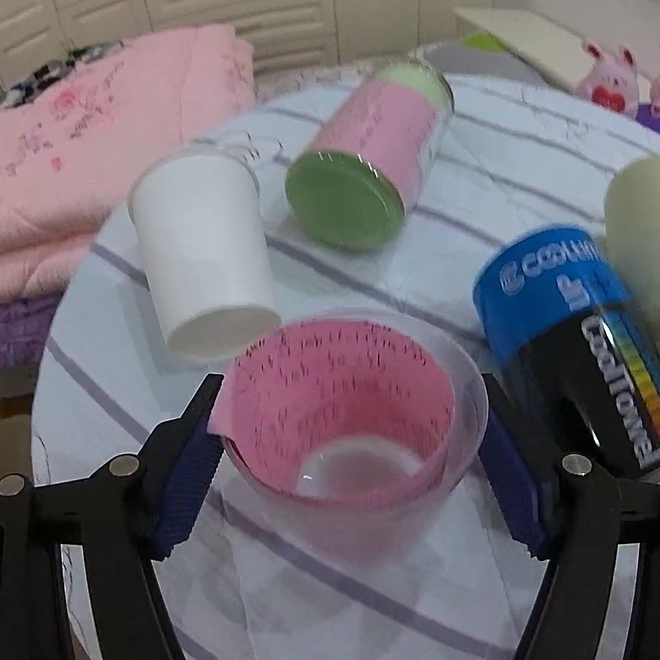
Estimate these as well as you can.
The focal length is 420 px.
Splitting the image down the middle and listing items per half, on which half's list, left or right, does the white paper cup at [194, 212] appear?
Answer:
left
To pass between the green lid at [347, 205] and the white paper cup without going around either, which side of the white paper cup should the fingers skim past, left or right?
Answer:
right
